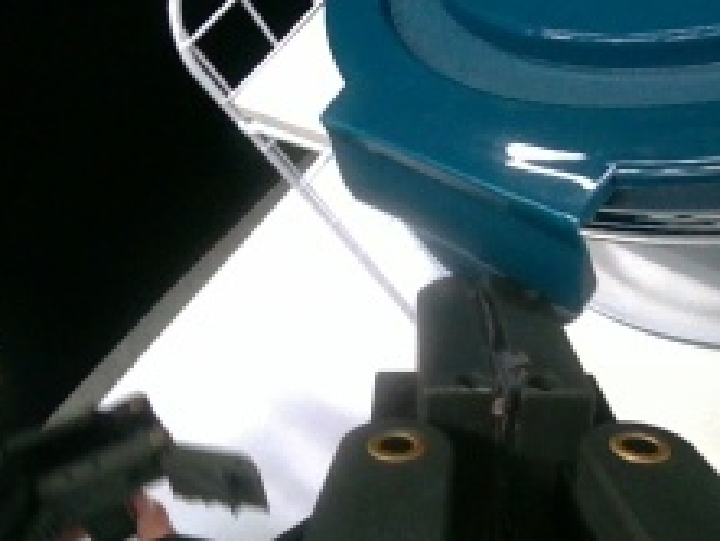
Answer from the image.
distance camera to the point at <604, 330>: 14 inches
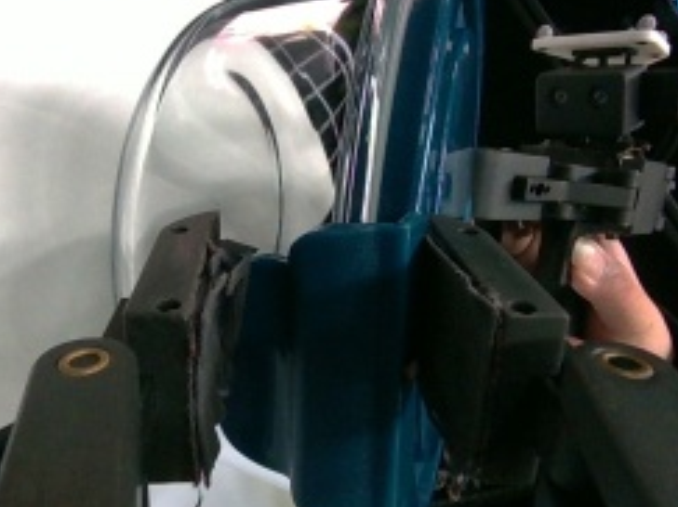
distance camera to the point at <383, 121>: 4 inches
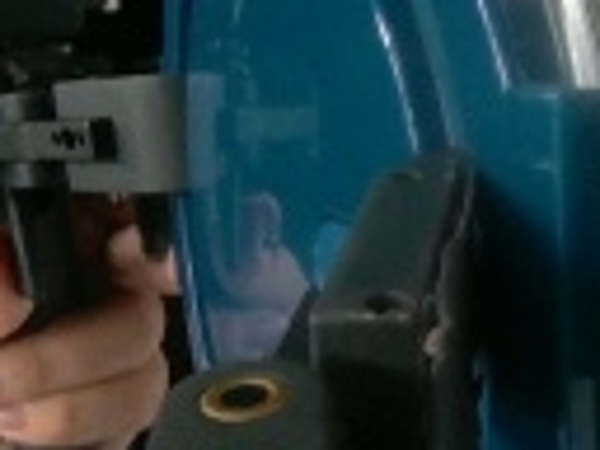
distance camera to the point at <157, 142>: 9 inches
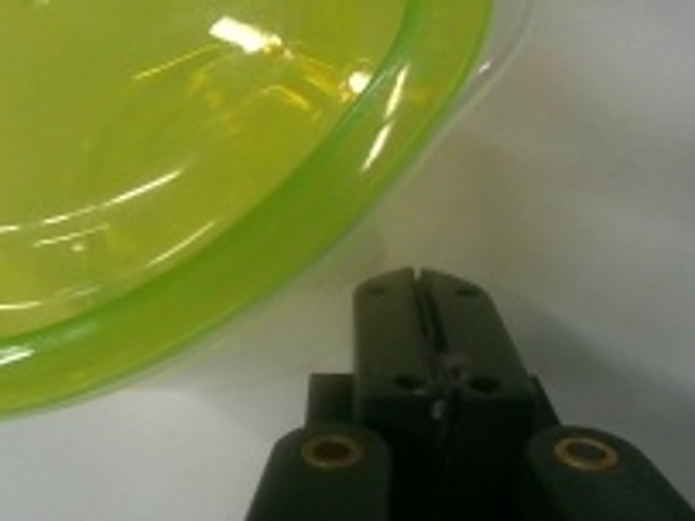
distance camera to the point at <337, 90>: 5 inches
